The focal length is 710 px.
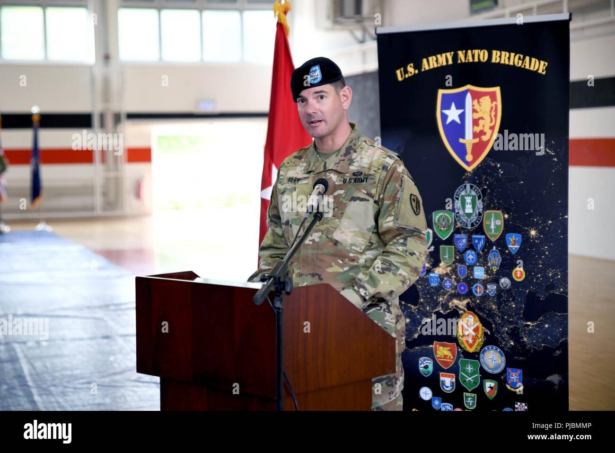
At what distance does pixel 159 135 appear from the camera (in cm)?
1744

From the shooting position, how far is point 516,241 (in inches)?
129

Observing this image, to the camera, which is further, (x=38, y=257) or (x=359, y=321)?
(x=38, y=257)

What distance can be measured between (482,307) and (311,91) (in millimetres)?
1604

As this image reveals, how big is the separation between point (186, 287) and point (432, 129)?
6.50 ft

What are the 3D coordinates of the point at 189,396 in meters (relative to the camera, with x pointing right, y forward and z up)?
(-0.29, 1.79, -0.43)

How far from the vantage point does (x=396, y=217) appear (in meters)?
2.18

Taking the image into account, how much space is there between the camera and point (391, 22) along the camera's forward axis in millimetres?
13055

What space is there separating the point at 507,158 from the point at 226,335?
2052mm

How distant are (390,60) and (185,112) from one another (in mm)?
13643

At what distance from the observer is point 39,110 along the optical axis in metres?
15.8

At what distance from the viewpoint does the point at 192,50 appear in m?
16.7

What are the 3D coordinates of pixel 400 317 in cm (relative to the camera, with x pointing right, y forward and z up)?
(30, 231, -30)

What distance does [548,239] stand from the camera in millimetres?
3238

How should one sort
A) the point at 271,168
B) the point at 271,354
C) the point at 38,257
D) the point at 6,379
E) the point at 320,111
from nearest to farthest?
1. the point at 271,354
2. the point at 320,111
3. the point at 271,168
4. the point at 6,379
5. the point at 38,257

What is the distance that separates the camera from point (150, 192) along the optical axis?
55.3ft

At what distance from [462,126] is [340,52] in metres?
11.8

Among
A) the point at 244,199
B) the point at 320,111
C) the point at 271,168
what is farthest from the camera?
the point at 244,199

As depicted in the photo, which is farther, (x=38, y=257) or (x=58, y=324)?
(x=38, y=257)

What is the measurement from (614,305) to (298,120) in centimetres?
415

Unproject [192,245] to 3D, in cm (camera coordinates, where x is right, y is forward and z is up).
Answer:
(-185, 1152, -30)

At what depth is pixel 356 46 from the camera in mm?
13938
